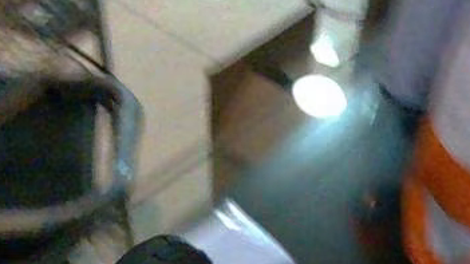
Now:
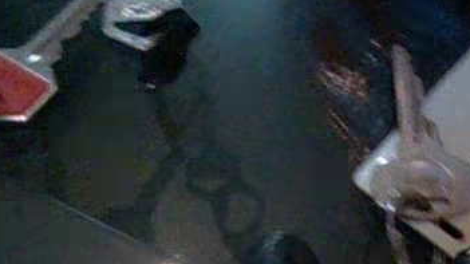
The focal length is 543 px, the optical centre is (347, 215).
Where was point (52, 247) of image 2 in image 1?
out of view
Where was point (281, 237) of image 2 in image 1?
on the gripper
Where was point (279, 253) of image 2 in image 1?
on the gripper
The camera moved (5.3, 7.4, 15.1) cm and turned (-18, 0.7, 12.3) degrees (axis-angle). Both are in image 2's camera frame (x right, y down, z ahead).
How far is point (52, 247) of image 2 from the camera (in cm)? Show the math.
Match in image 1: out of view, so can't triangulate
Depth ≈ 13.6 cm
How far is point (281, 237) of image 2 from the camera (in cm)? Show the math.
Match in image 1: it moves with the camera, so can't triangulate
Depth ≈ 9.4 cm
